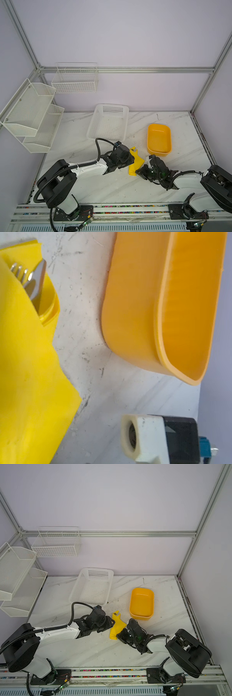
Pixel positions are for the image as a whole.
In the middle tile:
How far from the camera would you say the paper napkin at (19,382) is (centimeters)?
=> 12.8 centimetres
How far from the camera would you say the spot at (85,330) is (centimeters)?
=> 21.7 centimetres
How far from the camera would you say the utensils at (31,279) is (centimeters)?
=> 14.7 centimetres
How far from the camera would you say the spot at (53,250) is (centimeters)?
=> 17.7 centimetres
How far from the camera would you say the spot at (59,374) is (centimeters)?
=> 17.3 centimetres
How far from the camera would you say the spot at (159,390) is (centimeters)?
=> 38.2 centimetres
